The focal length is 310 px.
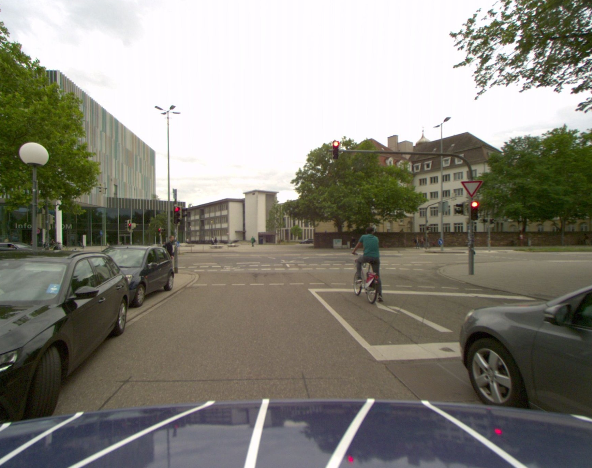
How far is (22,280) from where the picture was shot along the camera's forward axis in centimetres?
326

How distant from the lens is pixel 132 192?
72140 millimetres

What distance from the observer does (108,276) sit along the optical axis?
4.92 m

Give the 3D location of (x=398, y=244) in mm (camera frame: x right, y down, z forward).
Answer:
(14858, 1655, 47393)

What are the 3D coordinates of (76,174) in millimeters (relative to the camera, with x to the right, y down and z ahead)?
(-9409, -2531, 12540)

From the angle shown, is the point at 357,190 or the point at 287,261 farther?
the point at 357,190

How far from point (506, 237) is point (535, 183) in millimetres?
8559

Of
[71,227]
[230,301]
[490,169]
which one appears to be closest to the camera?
[230,301]

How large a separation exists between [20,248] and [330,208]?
107 feet

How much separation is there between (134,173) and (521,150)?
76937mm

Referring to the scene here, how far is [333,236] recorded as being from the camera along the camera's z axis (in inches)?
1804

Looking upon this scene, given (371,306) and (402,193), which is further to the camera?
(402,193)

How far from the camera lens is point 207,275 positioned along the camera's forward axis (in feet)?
47.9

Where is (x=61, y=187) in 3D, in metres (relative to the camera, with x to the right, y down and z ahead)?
(-10.41, -2.05, 12.90)

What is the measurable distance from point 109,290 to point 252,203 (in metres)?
71.2

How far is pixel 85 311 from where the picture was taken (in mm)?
3158

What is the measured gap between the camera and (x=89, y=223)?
57688 mm

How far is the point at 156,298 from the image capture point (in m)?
8.89

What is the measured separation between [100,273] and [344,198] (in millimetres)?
39130

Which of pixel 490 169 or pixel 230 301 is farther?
pixel 490 169

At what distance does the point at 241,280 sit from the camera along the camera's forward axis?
12.8m

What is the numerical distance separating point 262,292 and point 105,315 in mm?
5891

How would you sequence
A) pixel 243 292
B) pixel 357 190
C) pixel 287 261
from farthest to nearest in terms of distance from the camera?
1. pixel 357 190
2. pixel 287 261
3. pixel 243 292
